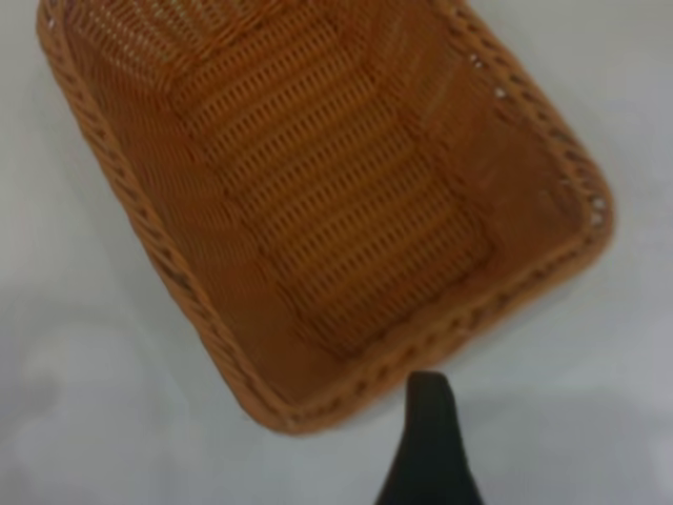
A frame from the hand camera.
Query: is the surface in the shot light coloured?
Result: Yes, it's a pale grey or white surface.
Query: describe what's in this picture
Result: An empty brown woven basket sits on a pale, slightly shiny surface, with a dark gripper finger poking in at the bottom edge.
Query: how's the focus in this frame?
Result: Soft and slightly blurry.
Query: What's the distance from my viewpoint to the point at (506, 282)? In inches, please. A rough figure will do.
Result: 11
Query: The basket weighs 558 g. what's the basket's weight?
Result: 558 g
Query: How far does the camera sit from the basket at pixel (138, 210)? In inches, please. A rough figure will do.
Result: 13
